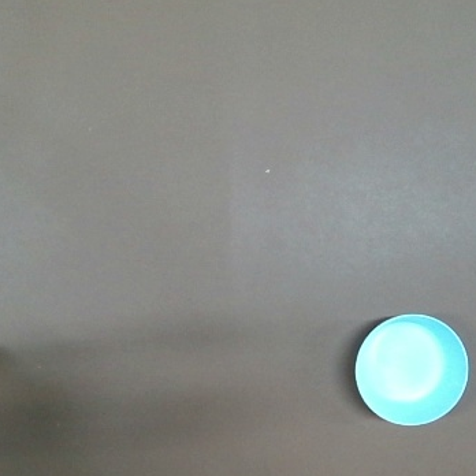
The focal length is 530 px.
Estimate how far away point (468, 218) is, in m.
0.582
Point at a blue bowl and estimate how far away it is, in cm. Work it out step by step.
Pixel: (411, 363)
Edge pixels: (356, 369), (468, 369)
Size in pixels = 468 − 356 = 112 px
Actual size ≈ 11.9 cm
Depth = focal length × actual size / size in pixels = 530 × 11.9 / 112 = 56.3 cm
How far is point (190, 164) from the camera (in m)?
0.582
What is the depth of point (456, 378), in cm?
57.2
